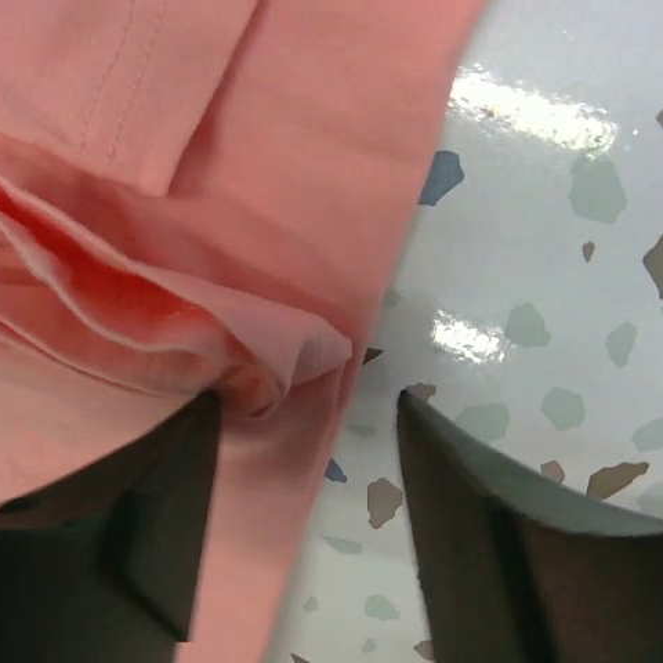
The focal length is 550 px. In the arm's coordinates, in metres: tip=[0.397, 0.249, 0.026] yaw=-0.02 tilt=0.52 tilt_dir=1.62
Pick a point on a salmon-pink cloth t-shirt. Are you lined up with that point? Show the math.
Salmon-pink cloth t-shirt: pixel (133, 206)
Spot straight below the gripper: (307, 399)
Error right in the image ≈ -0.043 m
Error up in the image ≈ 0.053 m
Image right, in the arm's axes = (cos(yaw), sin(yaw)) = (cos(-0.02), sin(-0.02)) = (1.000, -0.020)
Image up, in the arm's axes = (-sin(yaw), cos(yaw)) = (0.020, 1.000)
Move = error right · image right + error up · image up = -0.043 · (1.000, -0.020) + 0.053 · (0.020, 1.000) = (-0.042, 0.054) m
New position = tip + move = (0.397, 0.249) + (-0.042, 0.054) = (0.355, 0.303) m
Length of the move = √((-0.042)² + 0.054²) = 0.068 m
Lined up (within 0.02 m)? 0.068 ≥ 0.02, so no
